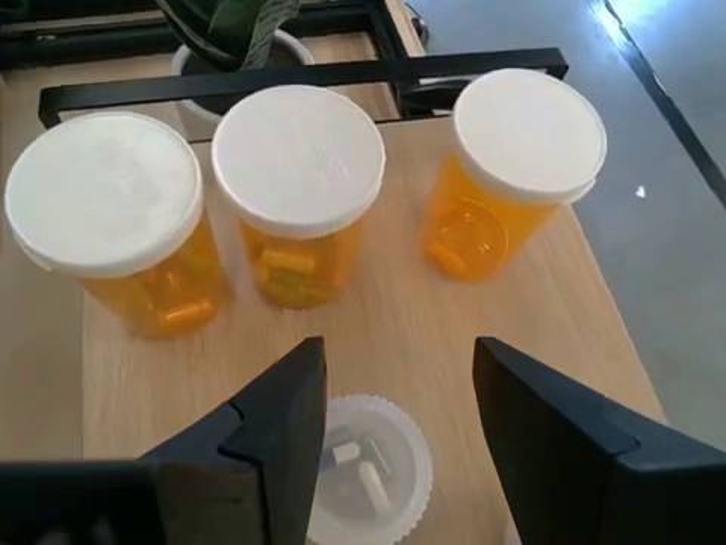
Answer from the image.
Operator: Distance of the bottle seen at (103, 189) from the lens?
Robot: 4.6 in
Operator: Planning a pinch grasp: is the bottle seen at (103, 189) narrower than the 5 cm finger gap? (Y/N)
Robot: Y
